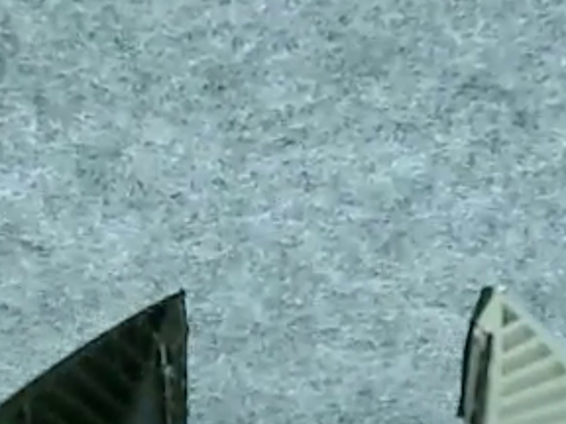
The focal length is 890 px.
**Question:** From the camera, how far is pixel column 462, row 120?
**Answer:** 160 mm

**Question:** How far is pixel column 525, row 407 from me, looking through this camera?
**Answer:** 104 mm

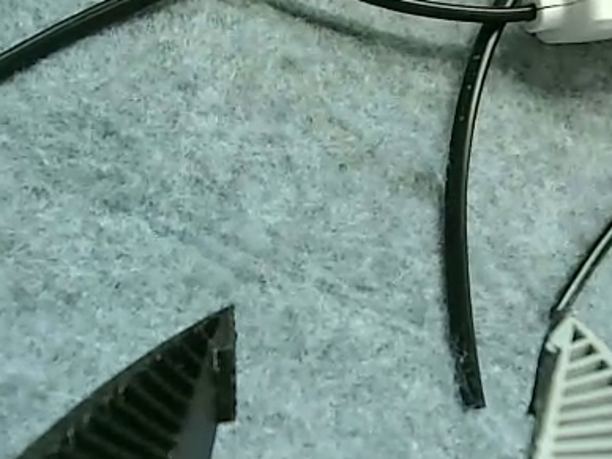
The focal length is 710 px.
**Question:** From the camera, how far is pixel column 308, row 429?
**Answer:** 158 mm

**Question:** How far is pixel column 194, row 32 from me, looking through this camera?
**Answer:** 169 mm

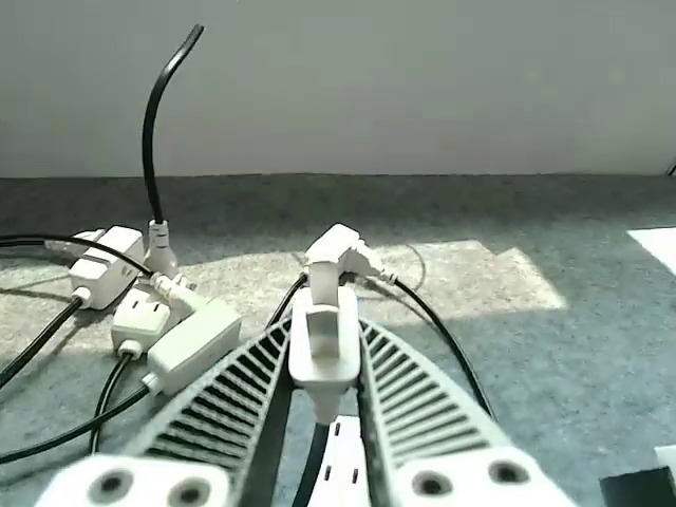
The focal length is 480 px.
**Question:** From the camera, how far is pixel column 372, row 238?
**Answer:** 395 mm

**Question:** How far is the white plug @ column 325, row 354 from me, looking through this camera?
**Answer:** 110 mm

